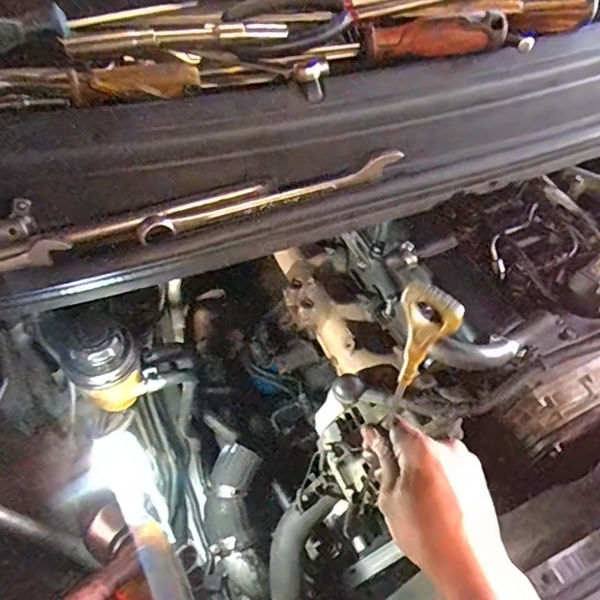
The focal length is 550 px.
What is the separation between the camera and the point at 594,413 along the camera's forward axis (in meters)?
0.574

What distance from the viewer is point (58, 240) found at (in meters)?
0.363

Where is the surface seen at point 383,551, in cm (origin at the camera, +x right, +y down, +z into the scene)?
(12.0, 36.1, 79.3)

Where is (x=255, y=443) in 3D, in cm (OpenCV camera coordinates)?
(-7.7, 25.1, 96.4)

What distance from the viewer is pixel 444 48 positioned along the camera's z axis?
1.355 ft

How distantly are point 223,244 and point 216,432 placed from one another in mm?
559

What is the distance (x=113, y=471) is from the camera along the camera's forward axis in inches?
31.19

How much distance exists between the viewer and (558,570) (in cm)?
43.4

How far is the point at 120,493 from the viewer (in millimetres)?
800

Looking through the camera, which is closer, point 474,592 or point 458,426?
point 474,592

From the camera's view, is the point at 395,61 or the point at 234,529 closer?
the point at 395,61

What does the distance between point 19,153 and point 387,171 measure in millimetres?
259

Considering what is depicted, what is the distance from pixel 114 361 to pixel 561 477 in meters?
0.488

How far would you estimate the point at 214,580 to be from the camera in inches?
32.69

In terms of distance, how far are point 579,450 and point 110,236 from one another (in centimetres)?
51.6

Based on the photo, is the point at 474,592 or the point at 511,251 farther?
the point at 511,251

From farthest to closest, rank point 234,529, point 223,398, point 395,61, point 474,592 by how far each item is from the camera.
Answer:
1. point 223,398
2. point 234,529
3. point 395,61
4. point 474,592

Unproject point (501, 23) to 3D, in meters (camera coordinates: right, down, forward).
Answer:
(0.152, -0.208, 0.416)

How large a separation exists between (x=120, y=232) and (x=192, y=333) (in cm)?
57.1

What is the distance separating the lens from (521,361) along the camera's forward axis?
57.0cm

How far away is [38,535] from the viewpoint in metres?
0.654

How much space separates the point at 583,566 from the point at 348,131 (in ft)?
1.264

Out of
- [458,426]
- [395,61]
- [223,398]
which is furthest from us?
[223,398]
